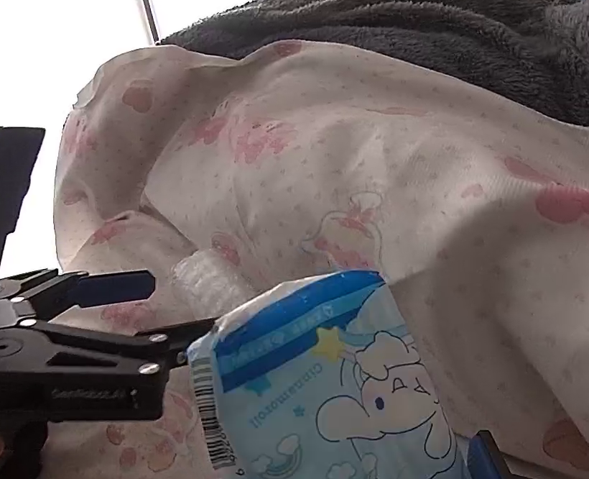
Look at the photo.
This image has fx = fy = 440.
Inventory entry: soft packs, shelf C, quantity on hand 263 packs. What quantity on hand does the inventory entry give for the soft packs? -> 263 packs
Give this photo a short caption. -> Gripper with a blue Cinnamoroll packet
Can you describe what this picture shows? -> A black gripper is at a light blue packet with a white cartoon character on it, in front of a pale cloth with a pink pattern and a dark grey fluffy fabric behind.
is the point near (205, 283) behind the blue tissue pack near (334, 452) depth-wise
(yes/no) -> yes
